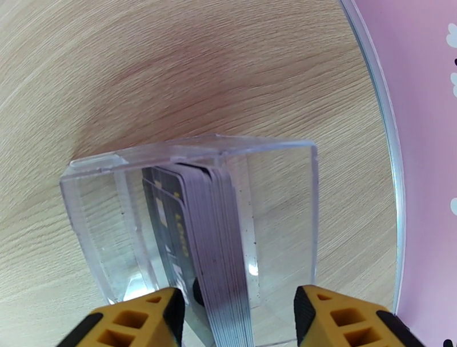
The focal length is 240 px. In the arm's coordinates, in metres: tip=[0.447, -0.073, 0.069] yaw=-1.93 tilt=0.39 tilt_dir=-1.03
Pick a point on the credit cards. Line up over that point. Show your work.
Credit cards: pixel (194, 228)
Spot straight below the gripper: (241, 298)
Error right in the picture ≈ -0.017 m
Error up in the picture ≈ 0.036 m
Picture right, in the arm's axes = (cos(yaw), sin(yaw)) = (cos(-1.93), sin(-1.93)) = (-0.352, -0.936)
Picture up, in the arm's axes = (-sin(yaw), cos(yaw)) = (0.936, -0.352)
Move = error right × picture right + error up × picture up = -0.017 × (-0.352, -0.936) + 0.036 × (0.936, -0.352) = (0.040, 0.003) m
New position = tip + move = (0.447, -0.073) + (0.040, 0.003) = (0.487, -0.070) m
Length of the move = √(0.040² + 0.003²) = 0.040 m
Lined up to begin with (within 0.02 m)? 0.040 ≥ 0.02, so no
